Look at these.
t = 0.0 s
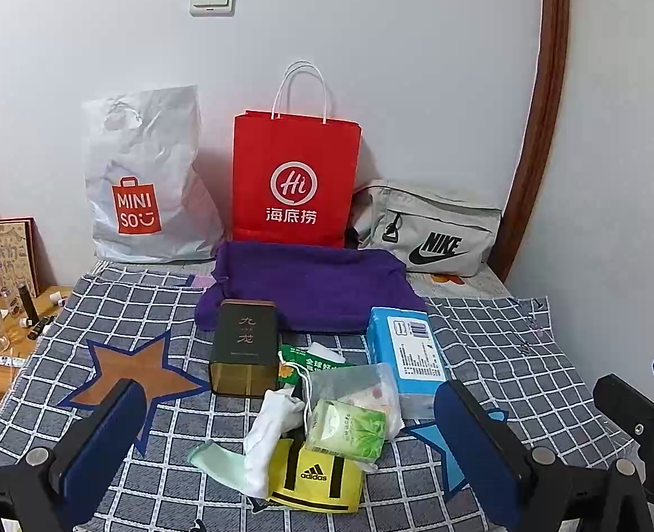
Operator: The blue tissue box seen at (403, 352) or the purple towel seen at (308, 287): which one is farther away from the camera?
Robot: The purple towel.
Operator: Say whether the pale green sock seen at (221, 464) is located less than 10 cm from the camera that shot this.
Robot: Nope.
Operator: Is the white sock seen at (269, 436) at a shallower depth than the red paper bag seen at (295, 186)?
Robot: Yep.
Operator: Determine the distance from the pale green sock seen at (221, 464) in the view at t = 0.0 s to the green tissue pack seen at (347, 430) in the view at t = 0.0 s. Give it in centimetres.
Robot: 12.9 cm.
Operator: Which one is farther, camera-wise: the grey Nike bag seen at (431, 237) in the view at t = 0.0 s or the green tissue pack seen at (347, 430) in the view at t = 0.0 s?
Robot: The grey Nike bag.
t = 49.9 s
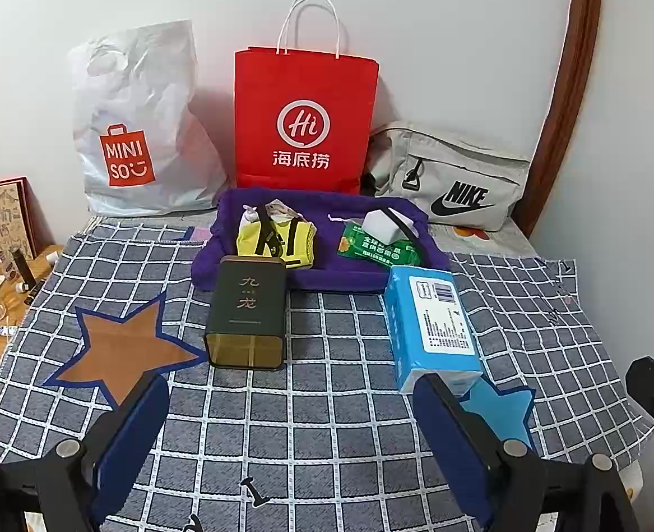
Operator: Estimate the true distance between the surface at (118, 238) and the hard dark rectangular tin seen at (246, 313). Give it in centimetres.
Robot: 30.9 cm.
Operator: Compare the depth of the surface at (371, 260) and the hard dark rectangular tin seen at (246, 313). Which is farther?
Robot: The surface at (371, 260).
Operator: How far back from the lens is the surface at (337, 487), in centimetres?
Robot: 27.3 cm.
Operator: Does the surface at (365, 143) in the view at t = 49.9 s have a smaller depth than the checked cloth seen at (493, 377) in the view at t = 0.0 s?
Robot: Nope.
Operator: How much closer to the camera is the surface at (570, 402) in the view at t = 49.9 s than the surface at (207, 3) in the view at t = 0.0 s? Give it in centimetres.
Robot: 13.8 cm.
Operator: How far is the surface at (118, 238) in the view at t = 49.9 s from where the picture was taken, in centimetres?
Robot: 48.4 cm.
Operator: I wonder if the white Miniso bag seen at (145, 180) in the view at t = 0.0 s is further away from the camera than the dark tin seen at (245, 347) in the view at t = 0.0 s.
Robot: Yep.
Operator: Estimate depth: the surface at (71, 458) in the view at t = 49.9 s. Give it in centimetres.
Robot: 5.5 cm.
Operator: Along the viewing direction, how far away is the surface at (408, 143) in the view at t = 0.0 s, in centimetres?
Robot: 74.8 cm.
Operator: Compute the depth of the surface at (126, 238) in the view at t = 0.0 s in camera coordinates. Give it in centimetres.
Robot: 54.5 cm.
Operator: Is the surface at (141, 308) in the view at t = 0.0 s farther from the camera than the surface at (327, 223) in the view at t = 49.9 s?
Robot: Nope.
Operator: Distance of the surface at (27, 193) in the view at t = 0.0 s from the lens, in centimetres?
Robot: 61.0 cm.
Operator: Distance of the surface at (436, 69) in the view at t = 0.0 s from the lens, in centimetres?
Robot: 66.5 cm.
